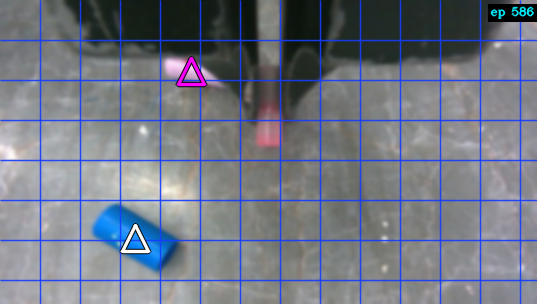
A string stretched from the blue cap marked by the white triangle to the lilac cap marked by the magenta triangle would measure 8.6 centimeters.
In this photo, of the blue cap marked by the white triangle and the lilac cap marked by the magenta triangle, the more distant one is the lilac cap.
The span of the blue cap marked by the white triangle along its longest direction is 3.2 centimeters.
